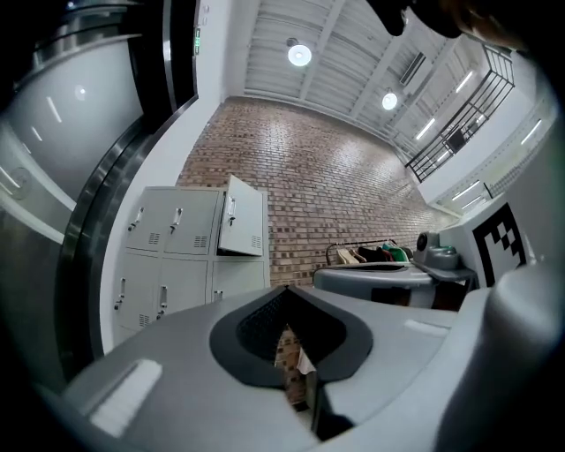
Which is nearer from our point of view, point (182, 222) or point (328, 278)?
point (328, 278)

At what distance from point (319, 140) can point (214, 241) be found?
2589mm

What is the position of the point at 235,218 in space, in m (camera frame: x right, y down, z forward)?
(-0.235, -0.028, 0.639)

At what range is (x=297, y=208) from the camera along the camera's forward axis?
1.446 m

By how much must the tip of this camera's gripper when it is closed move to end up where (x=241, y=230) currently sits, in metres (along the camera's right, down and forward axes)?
(-0.218, -0.020, 0.551)

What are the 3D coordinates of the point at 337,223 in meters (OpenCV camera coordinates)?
(0.647, -0.005, 1.500)

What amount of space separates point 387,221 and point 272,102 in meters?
3.802

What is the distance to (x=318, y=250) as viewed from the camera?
4.233 feet

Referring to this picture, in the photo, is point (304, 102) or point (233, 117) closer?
point (233, 117)

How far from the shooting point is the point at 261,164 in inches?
63.68

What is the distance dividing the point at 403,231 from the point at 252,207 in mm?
2506

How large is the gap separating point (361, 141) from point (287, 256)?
3777 mm

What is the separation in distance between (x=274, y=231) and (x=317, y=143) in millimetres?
1986

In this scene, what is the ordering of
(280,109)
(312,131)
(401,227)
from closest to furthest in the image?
(401,227), (312,131), (280,109)

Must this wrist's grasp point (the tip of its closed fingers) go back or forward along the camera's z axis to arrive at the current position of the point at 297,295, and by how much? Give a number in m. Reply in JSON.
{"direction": "back", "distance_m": 0.021}

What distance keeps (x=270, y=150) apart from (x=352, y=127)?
11.512 ft

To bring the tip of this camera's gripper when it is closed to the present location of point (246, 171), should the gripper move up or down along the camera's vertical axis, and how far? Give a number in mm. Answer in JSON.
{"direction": "up", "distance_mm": 685}

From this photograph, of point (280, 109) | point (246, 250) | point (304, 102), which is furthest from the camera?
point (304, 102)

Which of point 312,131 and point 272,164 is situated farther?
point 312,131

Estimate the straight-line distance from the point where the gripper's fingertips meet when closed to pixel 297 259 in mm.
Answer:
1128

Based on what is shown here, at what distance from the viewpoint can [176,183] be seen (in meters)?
1.198

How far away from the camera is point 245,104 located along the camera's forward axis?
7.890 ft

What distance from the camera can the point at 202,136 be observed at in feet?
5.298

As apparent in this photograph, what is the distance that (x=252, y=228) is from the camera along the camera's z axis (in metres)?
0.754

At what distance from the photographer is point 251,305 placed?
0.075 meters

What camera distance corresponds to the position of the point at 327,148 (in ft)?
7.337

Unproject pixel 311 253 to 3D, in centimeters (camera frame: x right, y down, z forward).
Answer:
(27.6, 28.7, 125.6)
